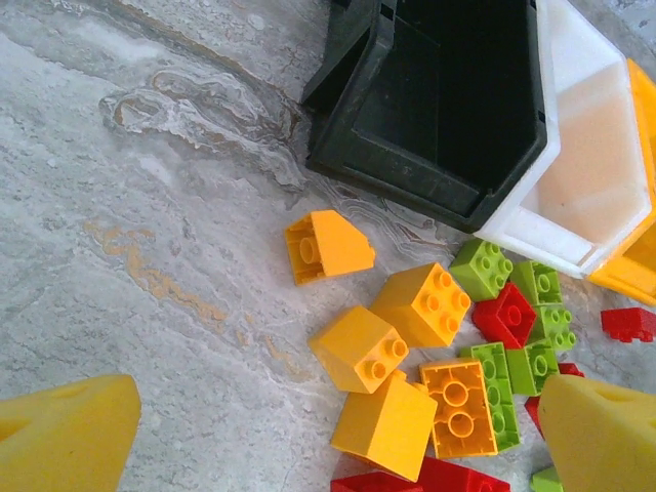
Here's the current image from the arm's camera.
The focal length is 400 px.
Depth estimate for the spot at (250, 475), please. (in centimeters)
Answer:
Close to 17.6 cm.
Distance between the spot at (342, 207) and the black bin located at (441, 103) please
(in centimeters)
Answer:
Around 13.1 cm, point to point.
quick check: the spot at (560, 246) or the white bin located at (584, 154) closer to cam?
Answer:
The spot at (560, 246) is the nearer one.
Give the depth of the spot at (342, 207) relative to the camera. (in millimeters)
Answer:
Estimated at 238 mm.
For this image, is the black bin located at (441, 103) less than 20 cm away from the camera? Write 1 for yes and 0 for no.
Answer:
0
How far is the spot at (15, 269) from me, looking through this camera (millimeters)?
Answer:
It's about 150 mm away.
